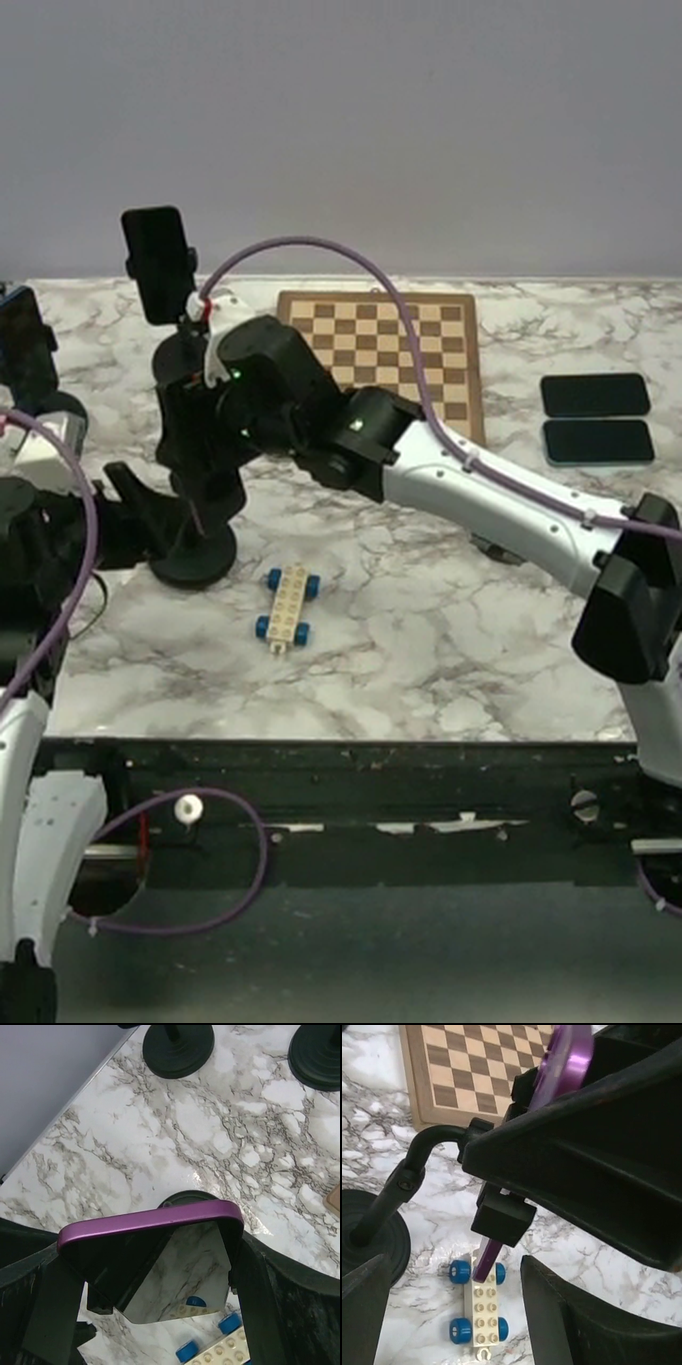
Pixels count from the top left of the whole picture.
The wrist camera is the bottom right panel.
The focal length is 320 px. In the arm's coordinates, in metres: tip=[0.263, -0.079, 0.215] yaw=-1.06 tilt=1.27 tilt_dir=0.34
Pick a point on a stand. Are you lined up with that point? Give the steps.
Stand: at (353, 1247)
Where the gripper would land if lowered straight down: (368, 1302)
Error right in the image ≈ -0.023 m
Error up in the image ≈ 0.049 m
Image right, in the arm's axes = (cos(yaw), sin(yaw)) = (cos(-1.06), sin(-1.06)) = (0.489, -0.872)
Image up, in the arm's axes = (-sin(yaw), cos(yaw)) = (0.872, 0.489)
Move = error right × image right + error up × image up = -0.023 × (0.489, -0.872) + 0.049 × (0.872, 0.489) = (0.031, 0.044) m
Goal = tip + move = (0.263, -0.079) + (0.031, 0.044) = (0.294, -0.035) m
Distance to move = √(0.031² + 0.044²) = 0.054 m
Lined up (within 0.02 m)? 0.054 ≥ 0.02, so no
